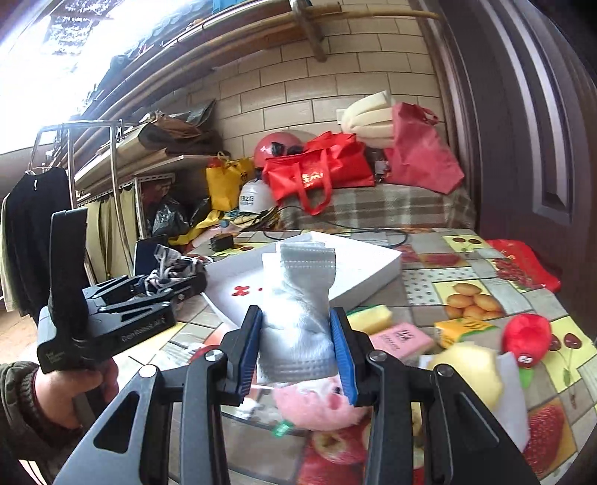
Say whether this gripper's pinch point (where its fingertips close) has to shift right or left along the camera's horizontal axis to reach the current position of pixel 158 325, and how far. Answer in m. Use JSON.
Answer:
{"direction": "left", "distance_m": 0.097}

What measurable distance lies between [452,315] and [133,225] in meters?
1.29

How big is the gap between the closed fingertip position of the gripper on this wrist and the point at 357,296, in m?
0.20

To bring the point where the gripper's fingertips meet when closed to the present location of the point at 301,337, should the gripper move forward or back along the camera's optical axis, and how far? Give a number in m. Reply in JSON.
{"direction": "back", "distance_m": 0.026}

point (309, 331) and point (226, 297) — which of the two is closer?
point (309, 331)

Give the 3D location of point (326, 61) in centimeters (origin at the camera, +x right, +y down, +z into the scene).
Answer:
(15.8, -99.5, 88.4)

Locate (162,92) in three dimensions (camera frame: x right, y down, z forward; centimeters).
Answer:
(-88.7, -106.9, 106.2)

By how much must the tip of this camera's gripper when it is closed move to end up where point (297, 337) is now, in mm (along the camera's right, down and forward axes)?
(0, 3, -26)

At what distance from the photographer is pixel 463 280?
1.062 ft

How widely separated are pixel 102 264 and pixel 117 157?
0.85 meters

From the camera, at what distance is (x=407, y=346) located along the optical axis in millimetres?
190

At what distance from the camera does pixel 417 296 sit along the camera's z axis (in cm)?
31.5

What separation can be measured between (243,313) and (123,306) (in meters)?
0.20

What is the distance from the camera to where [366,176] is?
77.5 cm

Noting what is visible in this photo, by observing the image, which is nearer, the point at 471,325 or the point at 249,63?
the point at 471,325

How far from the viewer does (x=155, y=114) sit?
2.473ft

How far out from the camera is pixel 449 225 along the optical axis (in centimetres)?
64.7

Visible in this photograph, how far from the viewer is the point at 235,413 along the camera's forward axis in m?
0.17

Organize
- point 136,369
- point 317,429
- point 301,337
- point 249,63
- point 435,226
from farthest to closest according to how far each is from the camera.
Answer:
point 249,63 → point 435,226 → point 136,369 → point 317,429 → point 301,337

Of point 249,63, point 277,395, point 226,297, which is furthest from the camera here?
point 249,63

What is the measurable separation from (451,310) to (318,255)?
26.8 cm

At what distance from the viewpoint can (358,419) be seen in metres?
0.14

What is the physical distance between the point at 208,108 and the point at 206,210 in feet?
2.06

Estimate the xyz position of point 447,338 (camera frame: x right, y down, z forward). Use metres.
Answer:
(0.150, 0.085, 0.179)

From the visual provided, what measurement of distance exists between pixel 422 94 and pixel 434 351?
118.0 cm

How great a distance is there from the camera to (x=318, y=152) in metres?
0.77

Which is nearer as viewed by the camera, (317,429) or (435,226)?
(317,429)
